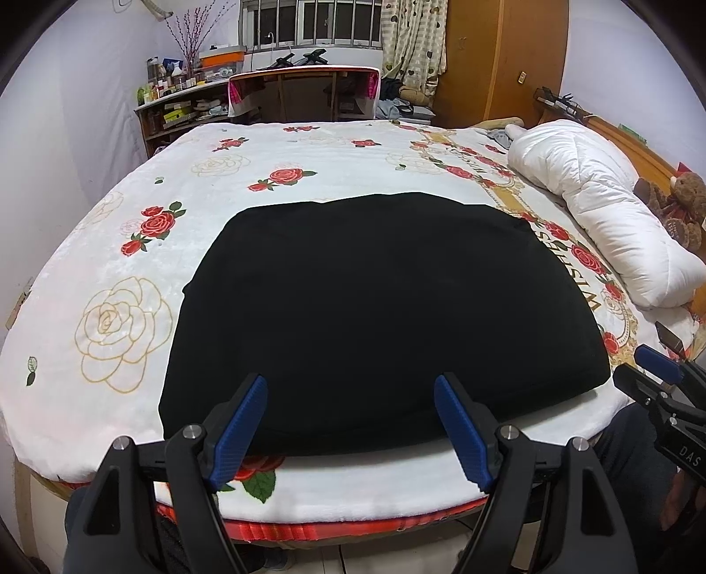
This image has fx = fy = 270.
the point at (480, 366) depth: 22.2 cm.
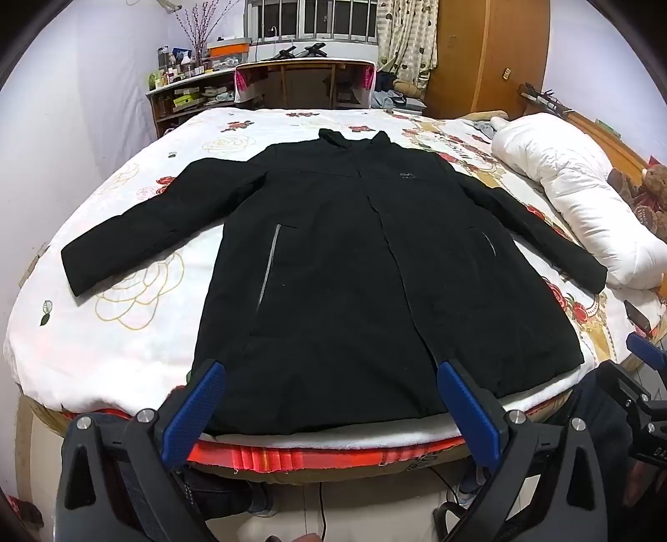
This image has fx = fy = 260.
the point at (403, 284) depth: 29.6 cm.
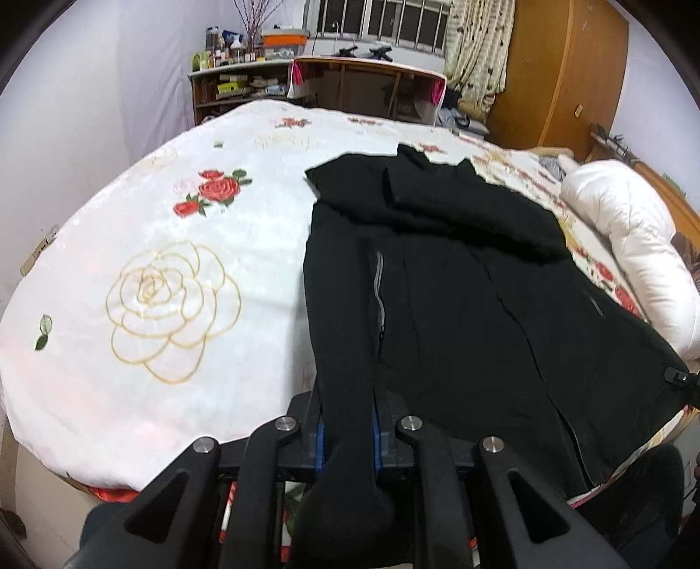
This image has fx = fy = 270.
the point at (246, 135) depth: 63.2 cm.
